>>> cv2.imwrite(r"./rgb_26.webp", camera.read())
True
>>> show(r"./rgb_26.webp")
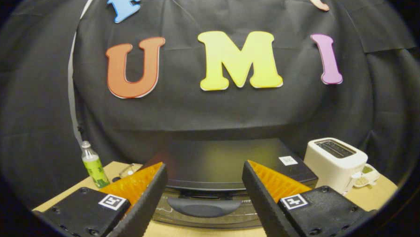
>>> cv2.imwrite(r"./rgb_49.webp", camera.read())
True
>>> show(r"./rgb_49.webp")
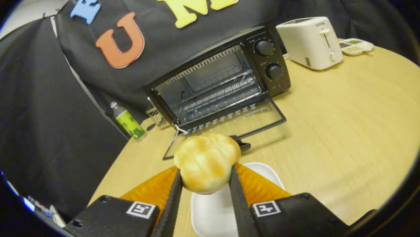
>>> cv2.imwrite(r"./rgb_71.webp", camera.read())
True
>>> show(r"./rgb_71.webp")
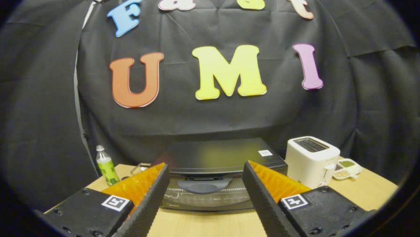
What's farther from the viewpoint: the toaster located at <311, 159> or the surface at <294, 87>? the surface at <294, 87>
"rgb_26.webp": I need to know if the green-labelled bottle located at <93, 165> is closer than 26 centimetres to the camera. no
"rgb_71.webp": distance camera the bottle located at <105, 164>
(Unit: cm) around 42.2 centimetres
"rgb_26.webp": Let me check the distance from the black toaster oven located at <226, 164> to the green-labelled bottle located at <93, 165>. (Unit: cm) around 39.2 centimetres
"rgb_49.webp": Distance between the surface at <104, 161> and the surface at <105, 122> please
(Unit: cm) around 27.4 centimetres
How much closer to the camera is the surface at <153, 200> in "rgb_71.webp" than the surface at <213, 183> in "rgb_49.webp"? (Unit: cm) 2.7 centimetres
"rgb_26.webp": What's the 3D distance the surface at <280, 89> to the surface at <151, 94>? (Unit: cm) around 53.2 centimetres
